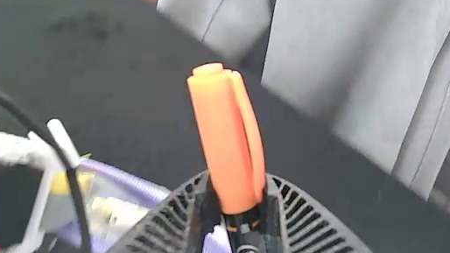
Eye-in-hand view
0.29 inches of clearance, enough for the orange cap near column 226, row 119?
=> no
